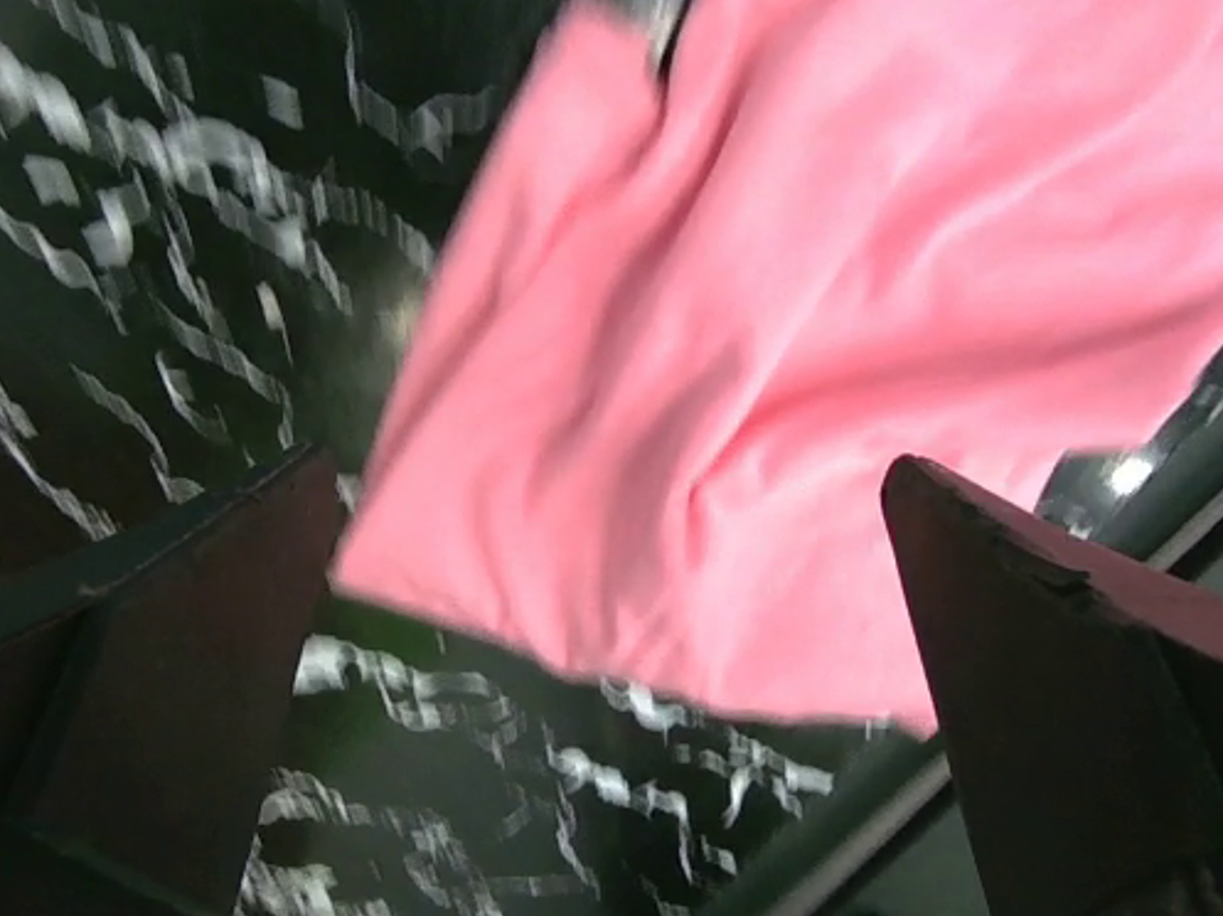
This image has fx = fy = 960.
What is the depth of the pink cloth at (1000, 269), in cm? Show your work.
Real span ≈ 16.6 cm
Edge pixels: (684, 32), (1178, 403)
Apparent span = √((1178 - 684)² + (403 - 32)²) = 618 px
Distance = focal length · real span / apparent span = 960 · 16.6 / 618 = 25.8 cm
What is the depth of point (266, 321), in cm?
28.5
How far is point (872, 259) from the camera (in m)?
0.275
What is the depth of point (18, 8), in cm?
25.6
